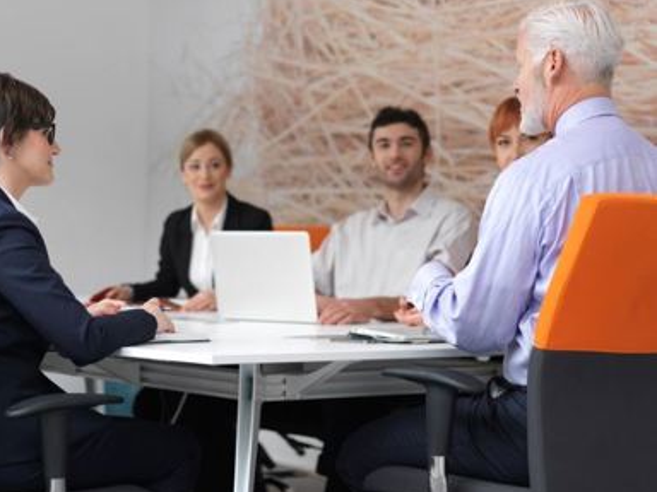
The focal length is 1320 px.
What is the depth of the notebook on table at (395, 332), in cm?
337.7
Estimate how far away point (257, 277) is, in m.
3.812
